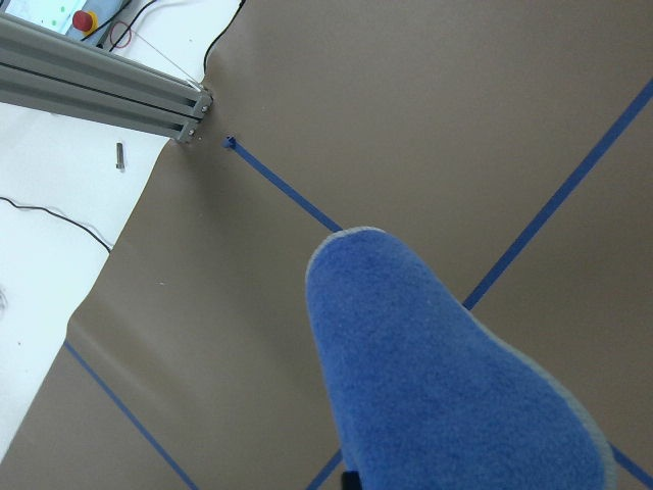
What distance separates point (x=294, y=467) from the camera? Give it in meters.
Looks like 0.558 meters.
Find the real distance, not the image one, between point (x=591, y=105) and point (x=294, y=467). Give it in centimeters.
Looks like 49.3 centimeters.
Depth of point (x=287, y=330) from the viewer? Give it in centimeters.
Around 54.9 centimeters.
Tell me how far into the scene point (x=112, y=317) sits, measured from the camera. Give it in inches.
The depth is 25.7 inches.
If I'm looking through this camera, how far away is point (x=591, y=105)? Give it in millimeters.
It's 416 millimeters away.
